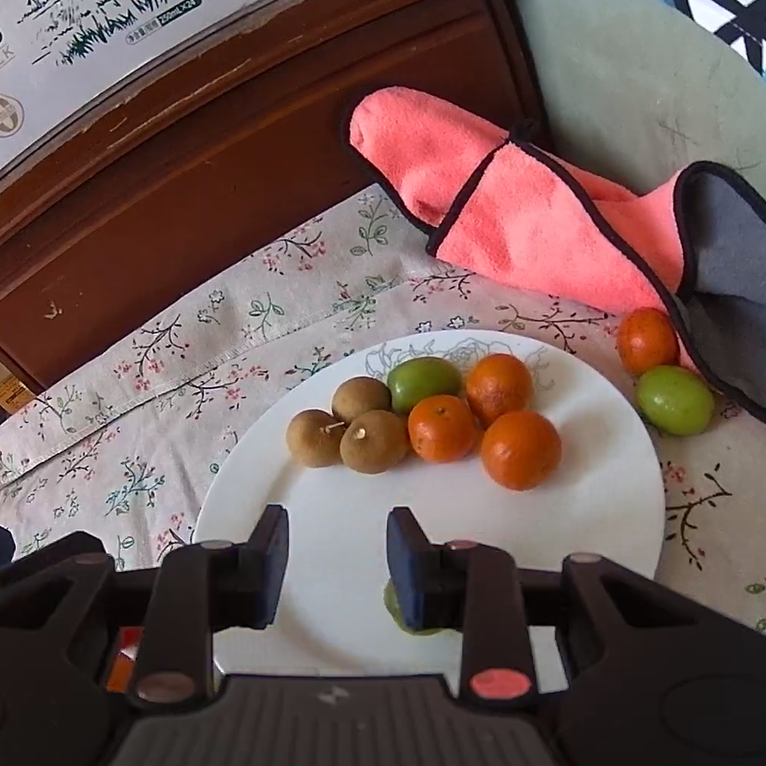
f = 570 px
Is the width of the brown round fruit seen at (376, 439) shorter than 0.065 m? Yes or no? yes
With the white plate seen at (600, 505) as the goal, is the required motion of the brown round fruit seen at (376, 439) to the left or to the right in the image? right
Imagine someone sliding the green fruit seen at (673, 398) over to the brown round fruit seen at (376, 439). Right or left, in the image? left
